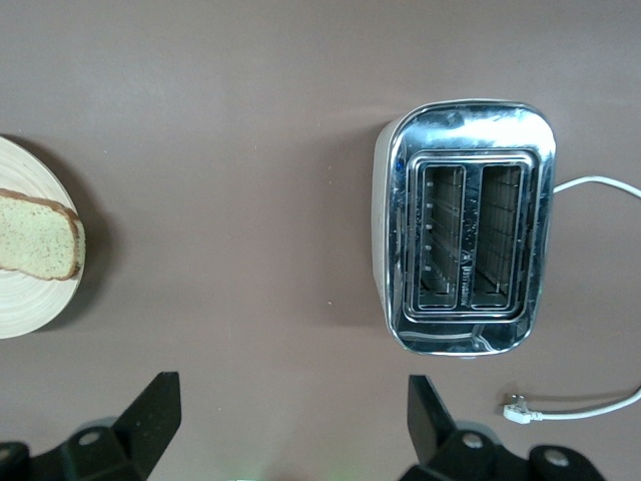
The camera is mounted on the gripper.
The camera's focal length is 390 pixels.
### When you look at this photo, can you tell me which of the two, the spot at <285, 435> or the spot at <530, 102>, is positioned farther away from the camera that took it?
the spot at <285, 435>

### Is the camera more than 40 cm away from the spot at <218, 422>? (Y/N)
Y

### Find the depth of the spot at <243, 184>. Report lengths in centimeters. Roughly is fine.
54 cm

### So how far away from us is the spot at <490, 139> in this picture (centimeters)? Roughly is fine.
34 cm

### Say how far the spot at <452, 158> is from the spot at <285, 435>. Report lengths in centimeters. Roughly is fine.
51 cm

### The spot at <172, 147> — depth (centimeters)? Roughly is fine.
54 cm

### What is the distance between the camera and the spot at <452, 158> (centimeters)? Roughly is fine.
35 cm

